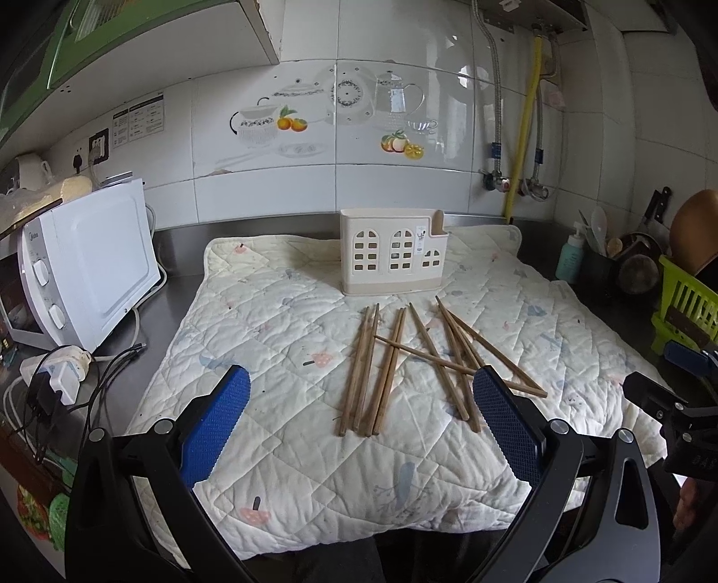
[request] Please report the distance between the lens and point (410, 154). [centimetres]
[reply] Approximately 57.1cm
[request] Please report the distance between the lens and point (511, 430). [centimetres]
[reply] Approximately 7.3cm
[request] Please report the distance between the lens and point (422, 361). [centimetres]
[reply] Approximately 33.9cm
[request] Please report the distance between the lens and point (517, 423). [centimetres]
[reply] Approximately 7.0cm
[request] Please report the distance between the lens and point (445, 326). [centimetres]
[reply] Approximately 40.7cm
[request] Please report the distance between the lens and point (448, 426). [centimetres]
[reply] Approximately 24.8cm
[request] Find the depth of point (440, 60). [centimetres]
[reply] Approximately 46.3cm
